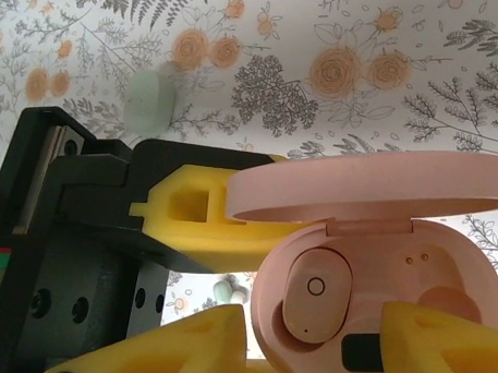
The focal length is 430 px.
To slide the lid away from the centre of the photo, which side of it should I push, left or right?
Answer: Left.
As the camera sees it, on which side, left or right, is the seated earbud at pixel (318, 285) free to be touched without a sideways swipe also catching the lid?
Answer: Left.
